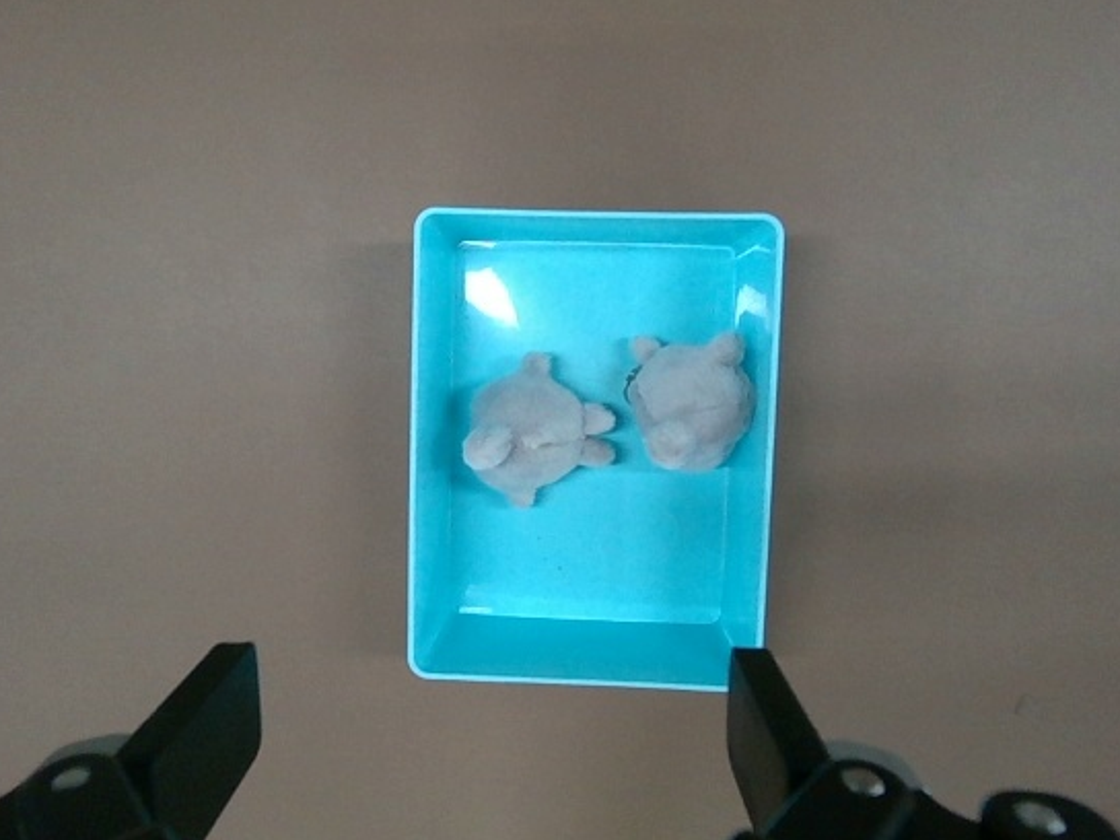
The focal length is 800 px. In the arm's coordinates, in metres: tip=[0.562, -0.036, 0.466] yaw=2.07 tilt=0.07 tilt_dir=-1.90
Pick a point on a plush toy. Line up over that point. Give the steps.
Plush toy: pixel (526, 443)
Spot straight below the gripper: (557, 456)
Error right in the image ~ -0.022 m
Error up in the image ~ 0.011 m
Image right, in the arm's axes = (cos(yaw), sin(yaw)) = (cos(2.07), sin(2.07)) = (-0.479, 0.878)
Image up, in the arm's axes = (-sin(yaw), cos(yaw)) = (-0.878, -0.479)
Move = error right * image right + error up * image up = -0.022 * (-0.479, 0.878) + 0.011 * (-0.878, -0.479) = (0.001, -0.025) m
Goal = tip + move = (0.562, -0.036) + (0.001, -0.025) = (0.563, -0.061) m
Distance to move = sqrt(0.001**2 + (-0.025)**2) = 0.025 m
Lined up already (within 0.02 m)? 0.025 >= 0.02, so no
